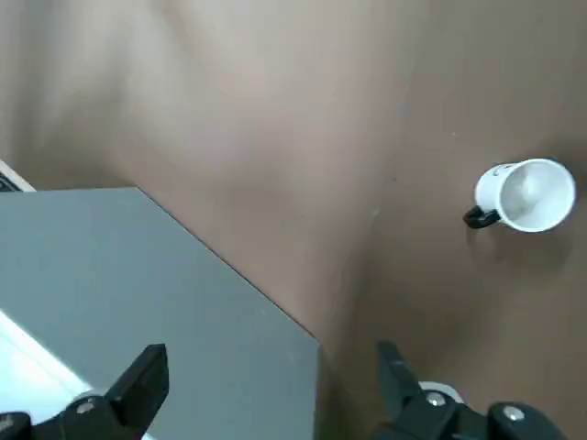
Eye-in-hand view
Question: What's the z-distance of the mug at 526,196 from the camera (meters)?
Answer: 0.528

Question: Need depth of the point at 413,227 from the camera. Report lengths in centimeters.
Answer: 55.8

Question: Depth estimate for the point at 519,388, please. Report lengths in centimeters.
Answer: 57.1

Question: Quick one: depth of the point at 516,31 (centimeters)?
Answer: 51.2

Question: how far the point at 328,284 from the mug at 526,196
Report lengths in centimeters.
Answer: 32.8

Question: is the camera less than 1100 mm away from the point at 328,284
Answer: yes

